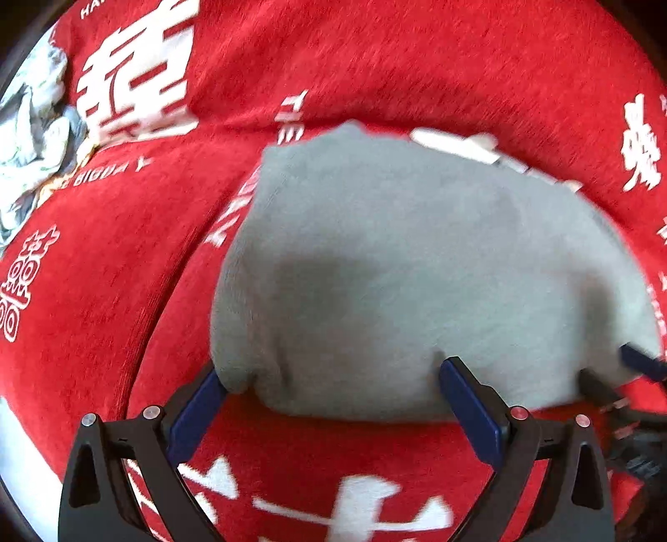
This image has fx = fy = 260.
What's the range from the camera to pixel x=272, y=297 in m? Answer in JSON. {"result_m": 0.130}
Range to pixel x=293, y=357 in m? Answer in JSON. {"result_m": 0.117}
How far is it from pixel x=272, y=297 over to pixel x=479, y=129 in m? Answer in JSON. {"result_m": 0.305}
